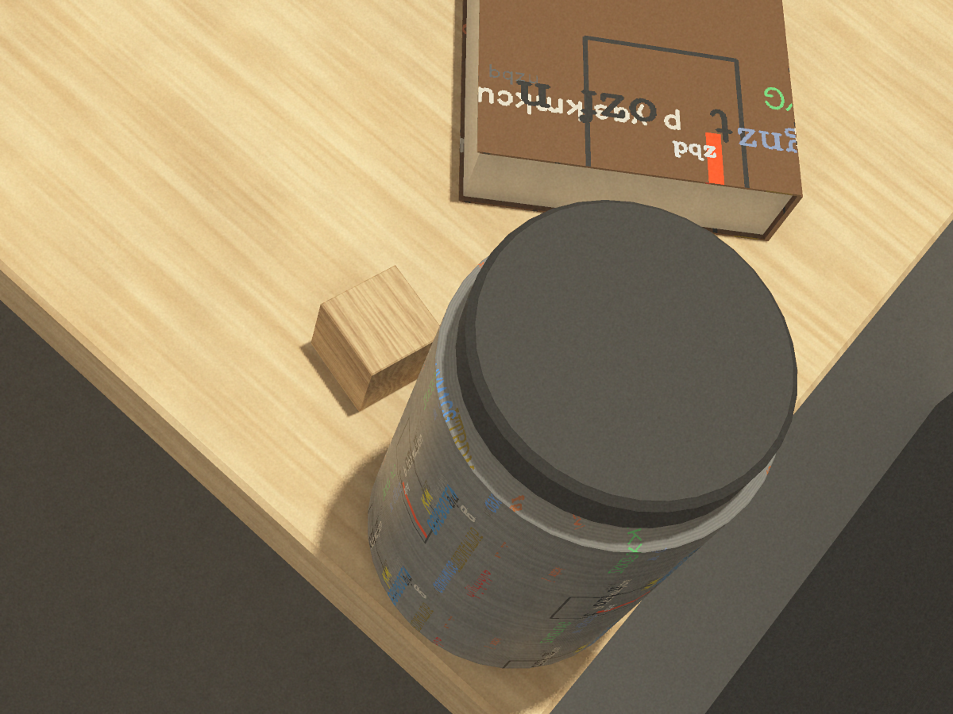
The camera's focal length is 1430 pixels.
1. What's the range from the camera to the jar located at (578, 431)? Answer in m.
Roughly 0.324 metres.
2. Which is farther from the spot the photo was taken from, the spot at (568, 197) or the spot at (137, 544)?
The spot at (137, 544) is deeper.
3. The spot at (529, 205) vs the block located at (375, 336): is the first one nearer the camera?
No
